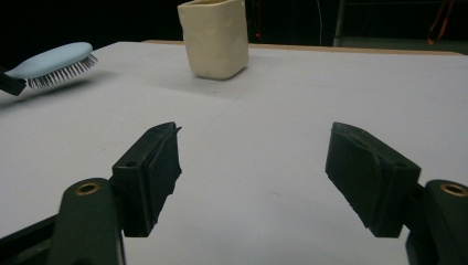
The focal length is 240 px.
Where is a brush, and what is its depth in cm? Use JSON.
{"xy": [62, 63], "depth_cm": 38.3}
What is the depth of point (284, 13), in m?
1.662
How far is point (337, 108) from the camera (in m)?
0.272
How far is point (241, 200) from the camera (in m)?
0.179
